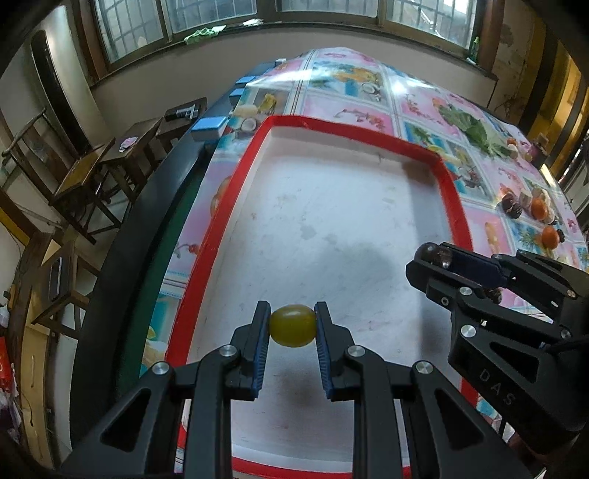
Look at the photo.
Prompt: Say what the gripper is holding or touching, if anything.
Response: a small, round, yellowish-green object

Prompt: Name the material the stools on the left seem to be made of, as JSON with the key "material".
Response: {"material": "wood"}

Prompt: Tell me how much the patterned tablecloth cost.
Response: can't tell from the photo

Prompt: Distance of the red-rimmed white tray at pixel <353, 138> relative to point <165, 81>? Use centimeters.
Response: 139.7 cm.

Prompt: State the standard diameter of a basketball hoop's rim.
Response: 18 inches (about 46 cm)

